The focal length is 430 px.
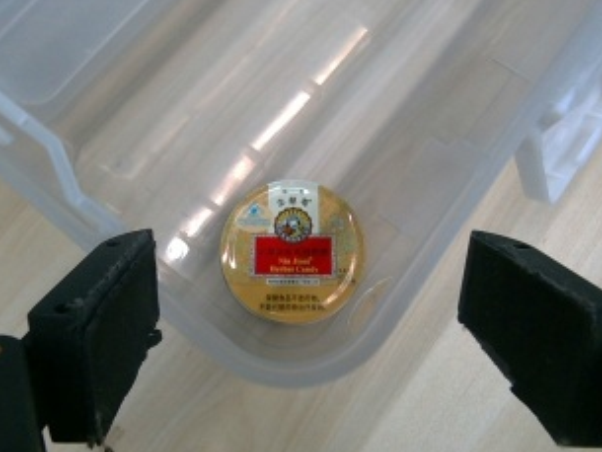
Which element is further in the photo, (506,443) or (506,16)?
(506,16)

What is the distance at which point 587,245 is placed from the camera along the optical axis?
0.779 feet

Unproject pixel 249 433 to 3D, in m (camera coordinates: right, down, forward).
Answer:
(-0.025, 0.101, 0.207)

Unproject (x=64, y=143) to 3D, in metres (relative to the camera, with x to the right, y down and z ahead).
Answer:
(-0.138, -0.048, 0.240)

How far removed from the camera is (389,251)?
232 millimetres

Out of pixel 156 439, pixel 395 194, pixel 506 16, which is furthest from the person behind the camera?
pixel 506 16

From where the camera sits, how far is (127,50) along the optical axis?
0.842 feet

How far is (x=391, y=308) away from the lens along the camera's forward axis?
225 millimetres

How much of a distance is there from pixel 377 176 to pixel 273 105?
0.073m

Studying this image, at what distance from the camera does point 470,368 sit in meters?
0.219

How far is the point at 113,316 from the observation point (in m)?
0.072

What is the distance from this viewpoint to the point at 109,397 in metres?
0.070

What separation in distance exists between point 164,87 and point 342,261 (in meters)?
0.149

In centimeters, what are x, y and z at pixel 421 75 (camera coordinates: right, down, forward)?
(7.1, -8.9, 25.9)

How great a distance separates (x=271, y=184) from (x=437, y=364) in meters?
0.122

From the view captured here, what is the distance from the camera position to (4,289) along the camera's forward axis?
217mm

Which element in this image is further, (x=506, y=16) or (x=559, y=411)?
(x=506, y=16)

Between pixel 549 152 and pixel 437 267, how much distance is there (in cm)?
7.8

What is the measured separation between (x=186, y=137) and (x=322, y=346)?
0.139 m

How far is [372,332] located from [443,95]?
0.143 m

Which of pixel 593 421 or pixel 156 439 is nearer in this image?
pixel 593 421

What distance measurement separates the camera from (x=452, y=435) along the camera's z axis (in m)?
0.211

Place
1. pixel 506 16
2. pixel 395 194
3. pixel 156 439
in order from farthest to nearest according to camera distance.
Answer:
1. pixel 506 16
2. pixel 395 194
3. pixel 156 439
